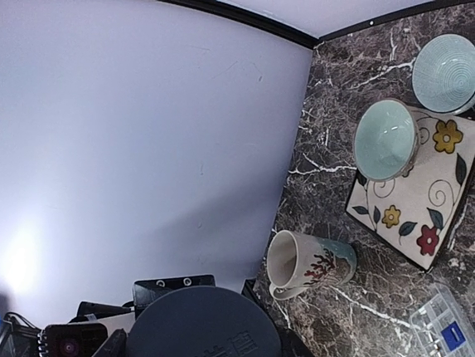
- To bring the grey cap at 203,333 over to the pale green bowl at 388,137, does the robot need to move it down or up in the image? Format: JSON
- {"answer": "up"}
- To get to the pale green bowl at 388,137 in this view, which way must the grey cap at 203,333 slide, left or right? Format: JSON
- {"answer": "right"}
- The grey cap at 203,333 stays put while the pale green bowl at 388,137 is moved to it. Is that move closer to the camera or farther from the camera? Format: JSON
- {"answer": "closer"}
